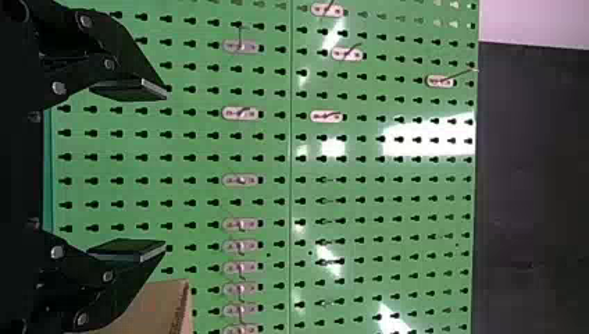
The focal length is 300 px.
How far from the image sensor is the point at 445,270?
868 mm

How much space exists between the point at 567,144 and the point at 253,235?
1.092 metres

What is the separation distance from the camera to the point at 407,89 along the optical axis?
82.5 centimetres

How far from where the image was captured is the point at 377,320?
83.8 cm

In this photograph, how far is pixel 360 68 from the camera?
0.799 meters

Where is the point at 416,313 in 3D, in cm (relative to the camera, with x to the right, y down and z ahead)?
(35.4, 41.8, 86.2)

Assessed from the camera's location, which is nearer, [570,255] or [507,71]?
[507,71]

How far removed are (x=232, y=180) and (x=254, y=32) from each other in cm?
37.2

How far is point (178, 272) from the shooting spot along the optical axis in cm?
73.9

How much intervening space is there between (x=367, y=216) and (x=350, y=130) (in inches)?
9.40

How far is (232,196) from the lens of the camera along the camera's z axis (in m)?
0.752

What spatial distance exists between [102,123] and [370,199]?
2.274 feet

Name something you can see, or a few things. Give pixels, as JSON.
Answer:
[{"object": "box", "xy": [167, 306]}]

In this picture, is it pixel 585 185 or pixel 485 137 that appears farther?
pixel 585 185

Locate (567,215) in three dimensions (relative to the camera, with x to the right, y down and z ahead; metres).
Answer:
(0.957, 0.160, 1.039)

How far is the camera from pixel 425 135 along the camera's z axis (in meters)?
0.840

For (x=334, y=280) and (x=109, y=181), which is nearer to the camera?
(x=109, y=181)

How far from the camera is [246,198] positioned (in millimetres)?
759
